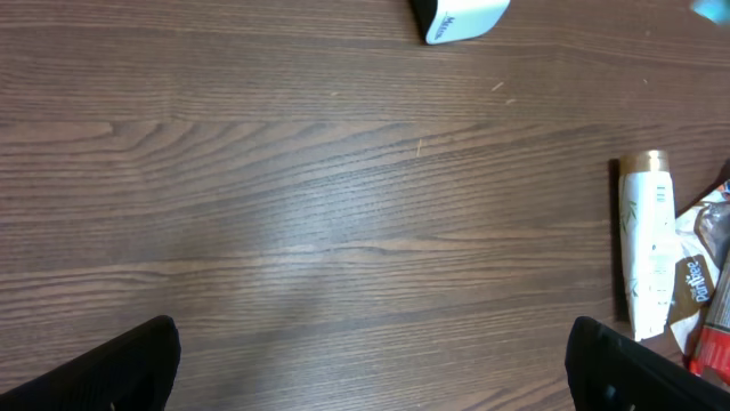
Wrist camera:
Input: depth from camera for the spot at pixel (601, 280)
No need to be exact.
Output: 43 centimetres.
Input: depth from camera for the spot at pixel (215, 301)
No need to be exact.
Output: 32 centimetres.
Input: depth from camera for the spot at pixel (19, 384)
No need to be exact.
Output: 28 centimetres.
